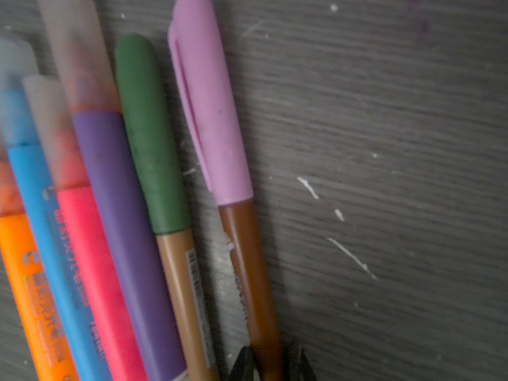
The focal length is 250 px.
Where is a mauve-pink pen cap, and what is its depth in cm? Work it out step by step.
Location: (193, 34)
Edge pixels: (182, 102), (231, 91)
Apparent size = √((231 - 182)² + (102 - 91)²) = 50 px
Actual size ≈ 1.6 cm
Distance from the camera = focal length · actual size / apparent size = 250 · 1.6 / 50 = 8.0 cm
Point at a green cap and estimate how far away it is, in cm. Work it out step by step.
Location: (141, 87)
Edge pixels: (127, 138), (170, 129)
Apparent size = √((170 - 127)² + (138 - 129)²) = 44 px
Actual size ≈ 1.5 cm
Distance from the camera = focal length · actual size / apparent size = 250 · 1.5 / 44 = 8.5 cm
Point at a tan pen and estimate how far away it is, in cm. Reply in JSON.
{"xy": [153, 148], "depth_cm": 8.2}
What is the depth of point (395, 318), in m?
0.086
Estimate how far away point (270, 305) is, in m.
0.086
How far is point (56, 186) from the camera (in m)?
0.089
